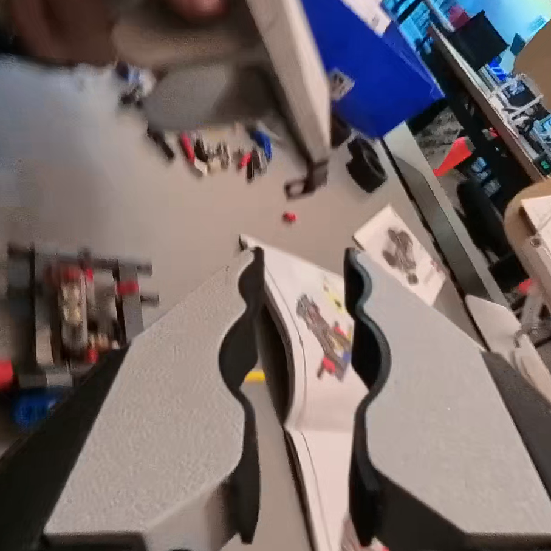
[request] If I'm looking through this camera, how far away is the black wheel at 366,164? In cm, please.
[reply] 52.2 cm.
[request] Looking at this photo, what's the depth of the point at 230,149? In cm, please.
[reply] 38.2 cm.
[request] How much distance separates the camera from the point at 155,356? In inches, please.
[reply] 3.6 in.
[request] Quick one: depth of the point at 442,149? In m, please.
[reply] 2.895 m.
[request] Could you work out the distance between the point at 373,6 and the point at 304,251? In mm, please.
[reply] 498 mm.
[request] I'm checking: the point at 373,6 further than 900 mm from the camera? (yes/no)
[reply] No.
